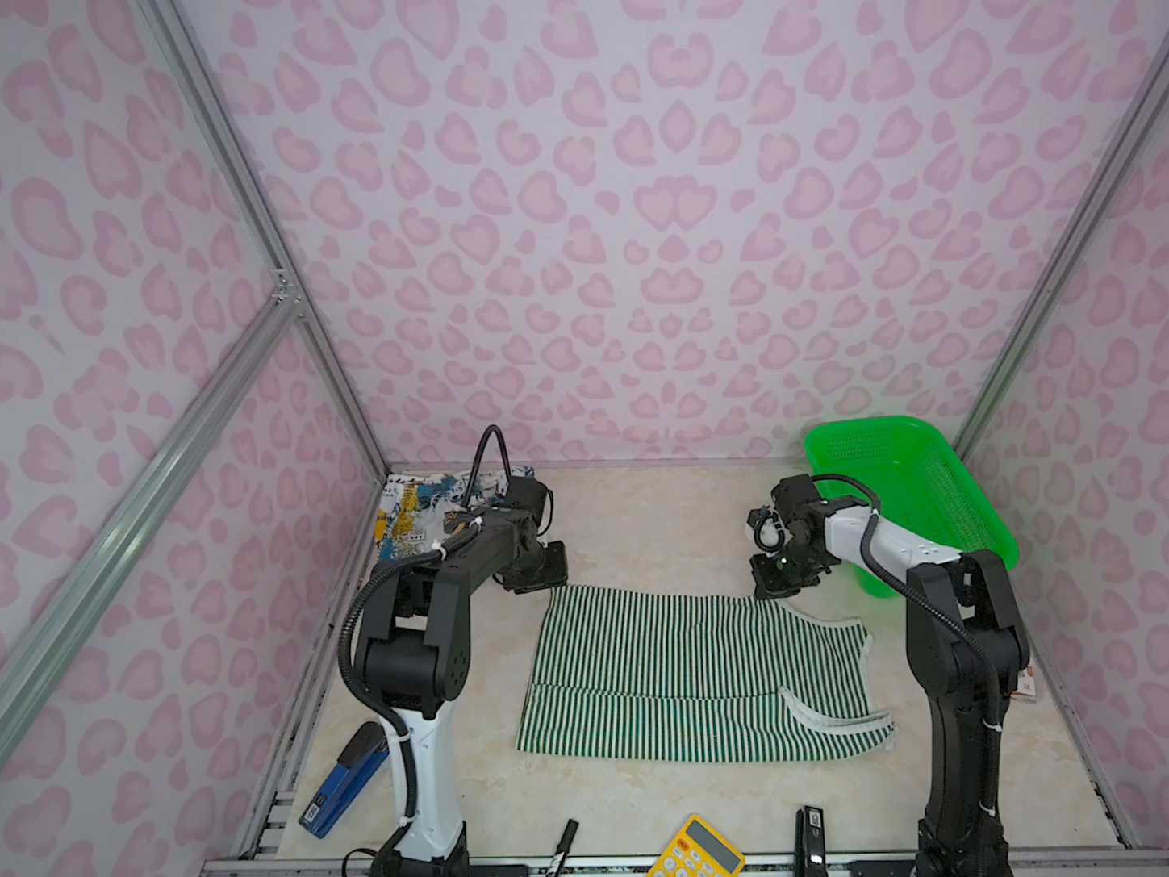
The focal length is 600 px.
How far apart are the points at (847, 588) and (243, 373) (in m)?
0.979
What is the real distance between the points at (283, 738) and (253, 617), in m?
0.198
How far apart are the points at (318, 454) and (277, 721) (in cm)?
44.3
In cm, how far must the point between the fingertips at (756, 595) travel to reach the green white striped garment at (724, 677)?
15.3
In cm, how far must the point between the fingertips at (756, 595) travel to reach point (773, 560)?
11.1
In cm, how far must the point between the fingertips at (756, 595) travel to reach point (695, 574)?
11.3
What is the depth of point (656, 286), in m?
0.981
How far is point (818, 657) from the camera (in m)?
0.949
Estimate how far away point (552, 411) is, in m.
1.171
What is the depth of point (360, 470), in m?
1.215
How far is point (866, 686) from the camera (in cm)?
92.2
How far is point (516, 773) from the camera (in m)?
0.853
